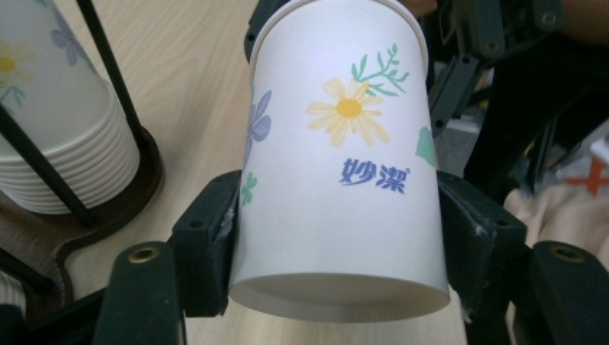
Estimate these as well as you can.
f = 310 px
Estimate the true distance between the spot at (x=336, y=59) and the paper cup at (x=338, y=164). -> Estimated: 0.026 m.
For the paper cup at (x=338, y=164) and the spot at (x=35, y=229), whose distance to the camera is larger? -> It would be the spot at (x=35, y=229).
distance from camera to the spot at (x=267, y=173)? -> The camera is 0.067 m from the spot at (x=267, y=173).
